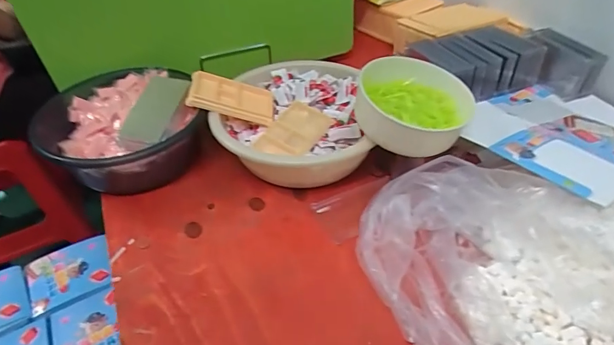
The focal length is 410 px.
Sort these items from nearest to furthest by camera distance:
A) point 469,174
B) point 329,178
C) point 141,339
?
point 141,339 → point 469,174 → point 329,178

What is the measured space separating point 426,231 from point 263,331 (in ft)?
0.803

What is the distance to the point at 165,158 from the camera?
655 millimetres

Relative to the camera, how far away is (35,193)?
1201mm

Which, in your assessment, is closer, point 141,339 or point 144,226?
point 141,339

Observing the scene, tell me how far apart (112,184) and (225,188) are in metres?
0.184

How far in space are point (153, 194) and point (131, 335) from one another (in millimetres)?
239

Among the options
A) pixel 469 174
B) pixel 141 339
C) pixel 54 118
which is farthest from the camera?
pixel 54 118

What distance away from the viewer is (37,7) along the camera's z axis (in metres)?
0.825

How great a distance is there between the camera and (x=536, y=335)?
44.7 cm

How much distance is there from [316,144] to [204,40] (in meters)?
0.278

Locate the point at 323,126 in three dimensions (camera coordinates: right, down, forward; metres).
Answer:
(0.026, -0.074, 0.660)

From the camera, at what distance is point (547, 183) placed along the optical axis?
0.509 metres

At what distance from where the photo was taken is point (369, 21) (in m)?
1.017

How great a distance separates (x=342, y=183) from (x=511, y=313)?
0.984 feet

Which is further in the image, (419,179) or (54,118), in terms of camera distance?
(54,118)

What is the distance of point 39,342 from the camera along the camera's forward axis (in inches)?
29.64

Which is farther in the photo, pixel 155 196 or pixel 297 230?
pixel 155 196

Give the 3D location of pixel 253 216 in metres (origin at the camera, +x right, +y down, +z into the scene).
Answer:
(-0.079, 0.065, 0.605)

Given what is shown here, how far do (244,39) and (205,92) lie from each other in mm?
117

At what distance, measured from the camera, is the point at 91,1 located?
756 mm

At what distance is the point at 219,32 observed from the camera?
2.198 ft

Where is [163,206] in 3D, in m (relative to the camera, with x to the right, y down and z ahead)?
(-0.224, 0.053, 0.634)
